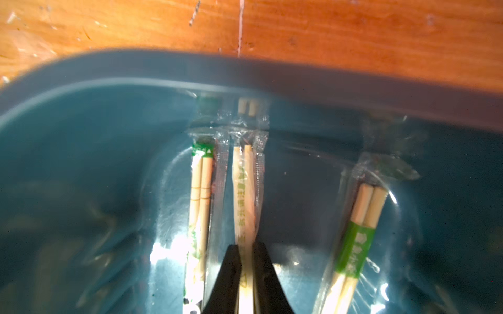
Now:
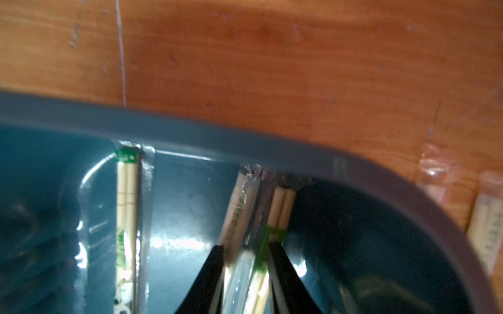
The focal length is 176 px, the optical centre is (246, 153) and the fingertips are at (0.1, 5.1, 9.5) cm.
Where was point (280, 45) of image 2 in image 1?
[409, 36]
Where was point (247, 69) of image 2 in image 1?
[371, 60]
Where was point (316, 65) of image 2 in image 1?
[446, 59]
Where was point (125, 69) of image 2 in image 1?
[241, 51]
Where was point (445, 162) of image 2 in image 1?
out of view
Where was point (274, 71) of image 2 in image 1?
[399, 63]
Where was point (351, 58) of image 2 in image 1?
[487, 53]
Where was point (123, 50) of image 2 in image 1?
[242, 31]
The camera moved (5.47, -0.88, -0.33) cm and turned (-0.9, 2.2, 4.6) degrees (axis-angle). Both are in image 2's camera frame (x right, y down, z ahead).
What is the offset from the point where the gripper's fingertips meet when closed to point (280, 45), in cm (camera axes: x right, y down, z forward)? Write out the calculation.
In image 1: (409, 36)
Lens distortion: small
Corrected for the turn = (409, 36) rotated by (0.9, -2.2, -4.6) degrees = (389, 24)
Shift in x = 389 - 280 = 109 px
Pixels from centre = 389 - 246 = 143 px
Depth = (focal length * move right - pixels from centre * move ahead) / shift = (176 * 5.47 - 143 * (-0.33)) / 109 = (962.72 - (-47.19)) / 109 = 1009.91 / 109 = 9.3 cm
Right of the camera: about 1.8 cm
Down from the camera: about -5.3 cm
Offset = (right, down, depth) - fingertips = (1.8, -5.3, 9.3) - (0.1, 5.1, 9.5) = (1.7, -10.4, -0.2) cm
Between the fingers? no
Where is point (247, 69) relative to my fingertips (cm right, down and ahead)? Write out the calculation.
In image 1: (371, 60)
Lens distortion: small
Corrected for the turn = (371, 60) rotated by (0.9, -2.2, -4.6) degrees = (354, 50)
Shift in x = 354 - 247 = 107 px
Pixels from centre = 354 - 246 = 108 px
Depth = (focal length * move right - pixels from centre * move ahead) / shift = (176 * 5.47 - 108 * (-0.33)) / 107 = (962.72 - (-35.64)) / 107 = 998.36 / 107 = 9.3 cm
Right of the camera: about 0.1 cm
Down from the camera: about -4.1 cm
Offset = (right, down, depth) - fingertips = (0.1, -4.1, 9.3) - (0.1, 5.1, 9.5) = (0.0, -9.2, -0.2) cm
Between the fingers? no
